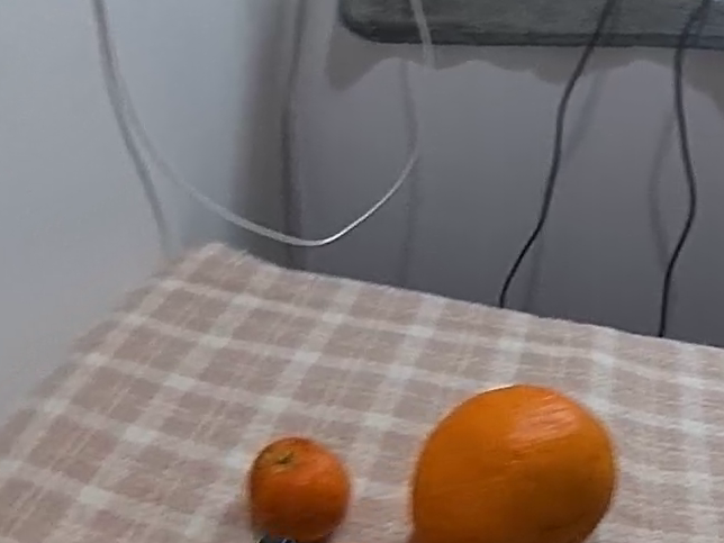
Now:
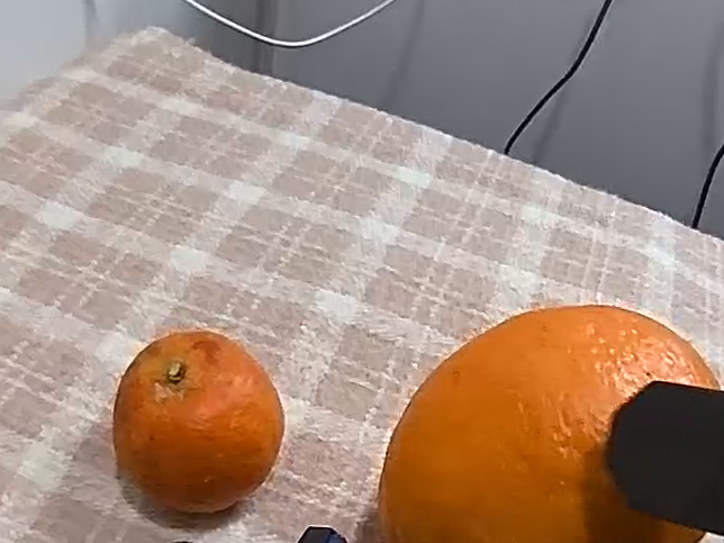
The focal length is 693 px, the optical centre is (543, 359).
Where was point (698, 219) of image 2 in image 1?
[662, 321]
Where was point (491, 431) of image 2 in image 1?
[454, 452]
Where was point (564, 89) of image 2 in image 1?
[539, 241]
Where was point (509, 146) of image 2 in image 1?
[503, 293]
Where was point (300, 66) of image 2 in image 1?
[328, 261]
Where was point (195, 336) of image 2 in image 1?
[291, 440]
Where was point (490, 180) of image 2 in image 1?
[475, 325]
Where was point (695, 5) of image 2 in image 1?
[625, 152]
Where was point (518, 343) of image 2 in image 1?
[467, 409]
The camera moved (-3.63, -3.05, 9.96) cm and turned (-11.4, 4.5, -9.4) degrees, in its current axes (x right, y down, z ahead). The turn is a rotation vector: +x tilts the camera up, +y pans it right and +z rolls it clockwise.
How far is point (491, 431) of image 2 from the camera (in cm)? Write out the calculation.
Same point in image 1: (454, 452)
Lens distortion: small
With the camera's turn undone = (454, 452) rotated by (11.4, -4.5, 9.4) degrees = (396, 294)
Disparity in y = 294 − 431 = -137 px
Pixels from centre = 294 − 359 = -65 px
Depth = (focal length × move down − pixels from centre × move ahead) / disparity = (693 × (-3.05) − (-65) × 9.96) / (-137) = (-2113.65 − (-647.4)) / (-137) = -1466.25 / (-137) = 10.7 cm
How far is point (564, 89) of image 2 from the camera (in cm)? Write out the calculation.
Same point in image 1: (539, 241)
Lens distortion: too large to triangulate
Depth ≈ 44.0 cm
